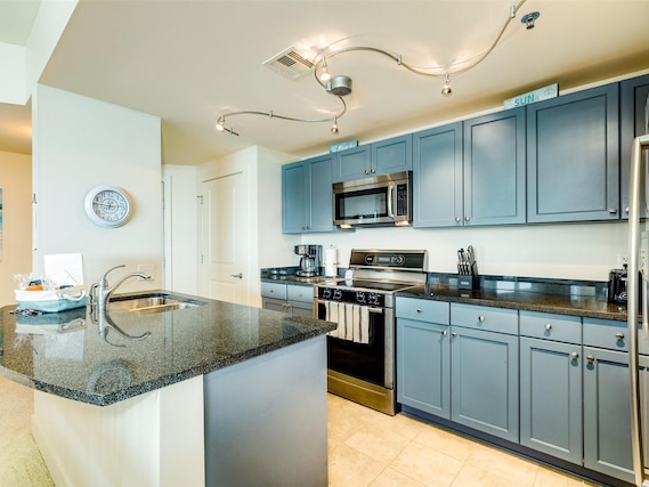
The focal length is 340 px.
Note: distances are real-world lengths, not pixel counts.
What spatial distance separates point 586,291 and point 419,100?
1.70m

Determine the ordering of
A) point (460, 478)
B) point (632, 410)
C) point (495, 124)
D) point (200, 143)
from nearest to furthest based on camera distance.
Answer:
point (632, 410) < point (460, 478) < point (495, 124) < point (200, 143)

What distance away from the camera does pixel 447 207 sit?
2602 mm

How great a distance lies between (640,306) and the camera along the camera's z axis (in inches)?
62.3

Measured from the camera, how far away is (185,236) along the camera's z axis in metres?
4.28

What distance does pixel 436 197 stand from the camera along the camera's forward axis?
105 inches

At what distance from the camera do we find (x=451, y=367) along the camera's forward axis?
226 cm

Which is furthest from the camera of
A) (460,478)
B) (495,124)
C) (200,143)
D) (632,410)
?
(200,143)

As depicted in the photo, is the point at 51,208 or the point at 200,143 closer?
the point at 51,208

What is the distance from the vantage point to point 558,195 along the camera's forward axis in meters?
2.14

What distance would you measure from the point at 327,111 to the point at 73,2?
1.60 meters

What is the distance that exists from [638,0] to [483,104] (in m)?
1.07

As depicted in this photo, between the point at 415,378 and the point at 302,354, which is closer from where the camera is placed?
the point at 302,354

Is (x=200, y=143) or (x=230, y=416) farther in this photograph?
(x=200, y=143)

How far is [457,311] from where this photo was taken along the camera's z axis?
2226 mm

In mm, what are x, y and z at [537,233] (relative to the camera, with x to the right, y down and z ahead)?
(1529, -74, 2475)

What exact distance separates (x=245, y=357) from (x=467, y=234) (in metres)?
2.27

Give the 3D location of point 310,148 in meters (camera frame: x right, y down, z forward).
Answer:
(-0.15, -1.03, 3.65)

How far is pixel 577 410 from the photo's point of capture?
72.1 inches

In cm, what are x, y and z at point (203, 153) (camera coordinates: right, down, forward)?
(-136, -101, 372)

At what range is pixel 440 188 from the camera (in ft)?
8.63

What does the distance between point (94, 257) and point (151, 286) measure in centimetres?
51

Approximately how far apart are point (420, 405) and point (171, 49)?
2699 millimetres
